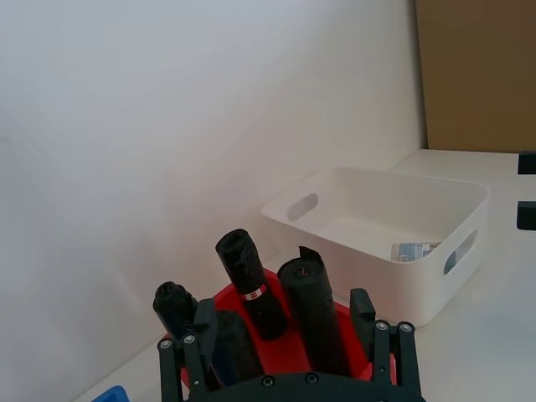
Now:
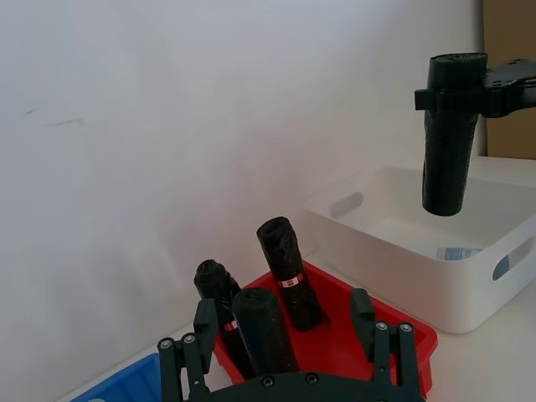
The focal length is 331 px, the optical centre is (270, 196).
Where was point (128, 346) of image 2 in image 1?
[83, 379]
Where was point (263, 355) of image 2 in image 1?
[233, 381]
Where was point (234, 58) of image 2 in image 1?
[179, 63]
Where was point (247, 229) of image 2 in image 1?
[202, 242]
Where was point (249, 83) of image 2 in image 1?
[196, 89]
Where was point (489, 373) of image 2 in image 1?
[446, 363]
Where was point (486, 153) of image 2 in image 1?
[426, 146]
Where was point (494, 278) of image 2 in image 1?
[445, 272]
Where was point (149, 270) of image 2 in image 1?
[101, 295]
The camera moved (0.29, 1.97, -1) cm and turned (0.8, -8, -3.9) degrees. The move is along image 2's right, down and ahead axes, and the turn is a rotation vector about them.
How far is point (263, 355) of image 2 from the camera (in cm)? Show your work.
Match in image 1: (233, 381)
Lens distortion: small
Corrected for the turn = (233, 381) rotated by (-0.8, 8, 3.9) degrees = (267, 384)
Shift in y = 384 - 355 = 29 px
Pixels from centre = 384 - 196 = 188 px
Depth = (focal length * move down - pixels from centre * move ahead) / shift = (331 * 1.97 - 188 * (-1)) / 29 = (652.07 - (-188)) / 29 = 840.07 / 29 = 29.0 cm
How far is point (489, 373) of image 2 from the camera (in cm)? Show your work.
Match in image 1: (446, 363)
Lens distortion: small
Corrected for the turn = (446, 363) rotated by (-0.8, 8, 3.9) degrees = (499, 398)
Shift in y = 398 - 373 = 25 px
Pixels from centre = 398 - 196 = 202 px
Depth = (focal length * move down - pixels from centre * move ahead) / shift = (331 * 1.97 - 202 * (-1)) / 25 = (652.07 - (-202)) / 25 = 854.07 / 25 = 34.2 cm
